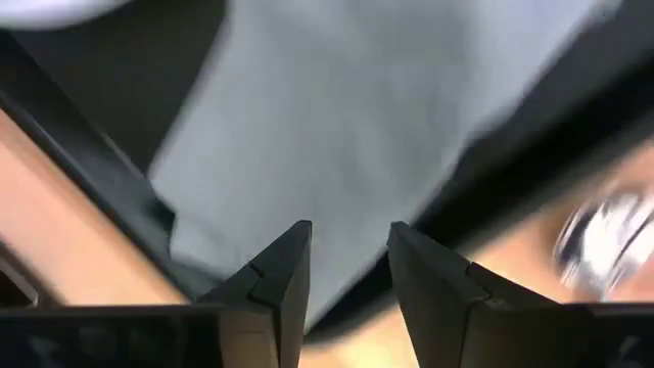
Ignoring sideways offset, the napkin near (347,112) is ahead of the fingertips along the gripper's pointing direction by 62 mm.
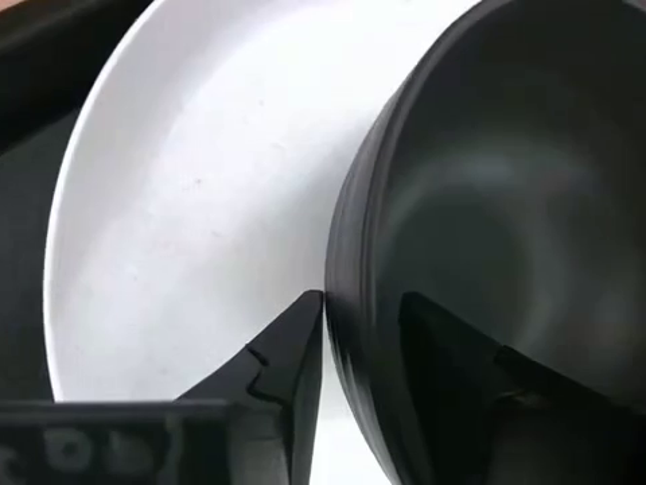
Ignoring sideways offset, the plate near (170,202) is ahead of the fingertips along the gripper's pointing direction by 27 mm.
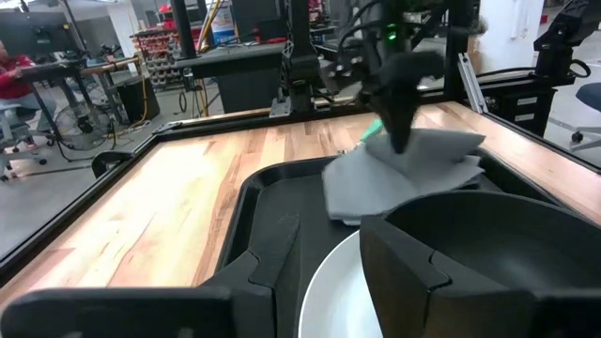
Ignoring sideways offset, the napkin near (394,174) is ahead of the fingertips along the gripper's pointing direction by 274 mm.
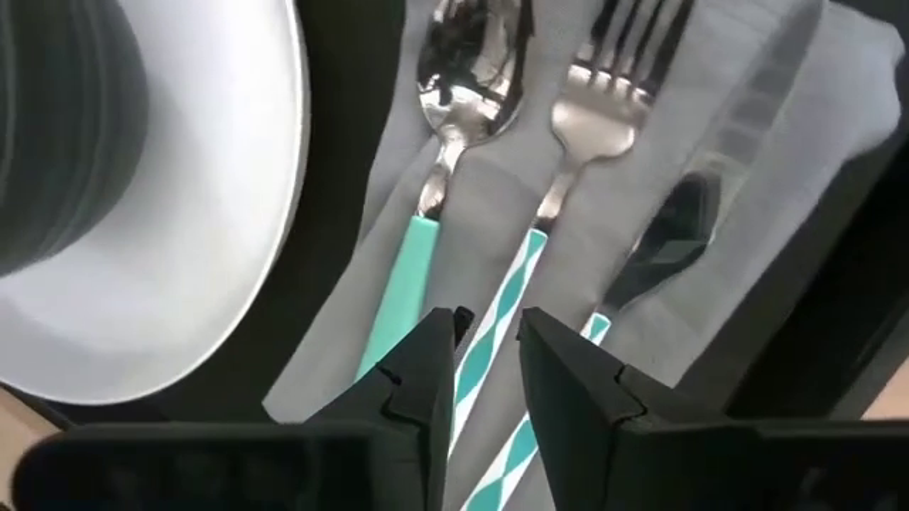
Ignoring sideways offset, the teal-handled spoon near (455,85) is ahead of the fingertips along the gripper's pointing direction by 74 mm.
